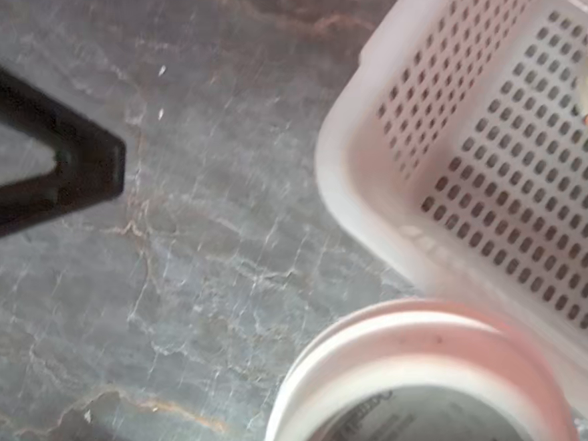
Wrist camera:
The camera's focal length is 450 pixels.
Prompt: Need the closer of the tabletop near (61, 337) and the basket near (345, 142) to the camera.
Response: basket

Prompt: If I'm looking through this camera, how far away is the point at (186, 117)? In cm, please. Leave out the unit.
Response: 33.7

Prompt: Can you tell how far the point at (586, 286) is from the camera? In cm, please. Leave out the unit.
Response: 25.4

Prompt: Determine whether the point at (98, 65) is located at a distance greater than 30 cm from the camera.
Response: Yes.

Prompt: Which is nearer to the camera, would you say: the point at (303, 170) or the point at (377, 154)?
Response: point at (377, 154)

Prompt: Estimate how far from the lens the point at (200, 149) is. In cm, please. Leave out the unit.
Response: 33.0

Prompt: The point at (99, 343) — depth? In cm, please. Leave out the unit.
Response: 31.7

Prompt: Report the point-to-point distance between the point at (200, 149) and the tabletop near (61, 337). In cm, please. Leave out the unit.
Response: 13.7

